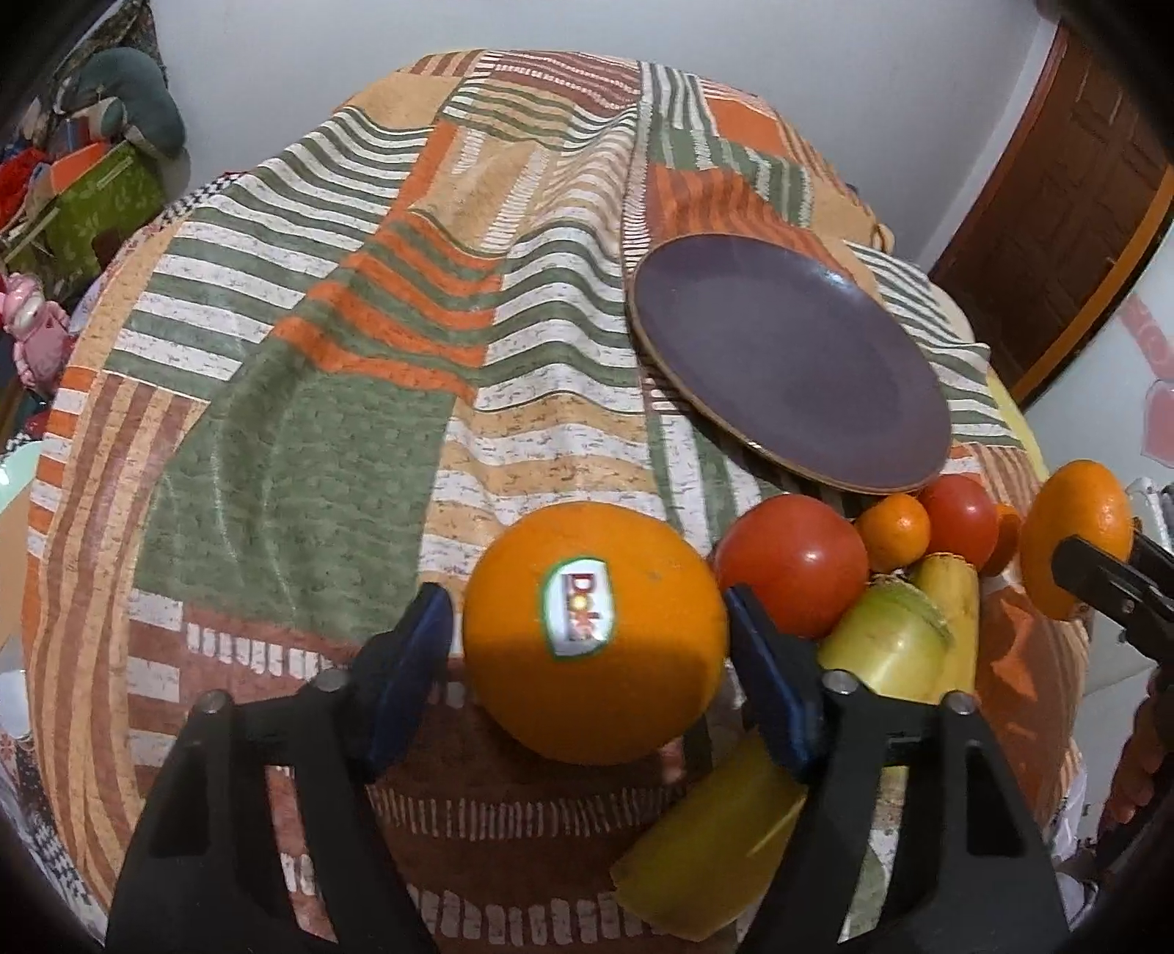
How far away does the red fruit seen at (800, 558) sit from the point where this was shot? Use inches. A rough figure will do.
about 4 in
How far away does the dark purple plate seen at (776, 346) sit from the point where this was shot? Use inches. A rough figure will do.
about 9 in
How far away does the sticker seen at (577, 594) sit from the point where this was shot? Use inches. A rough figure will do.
about 3 in
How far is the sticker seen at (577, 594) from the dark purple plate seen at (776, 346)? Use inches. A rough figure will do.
about 8 in
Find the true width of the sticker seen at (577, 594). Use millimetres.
about 14 mm
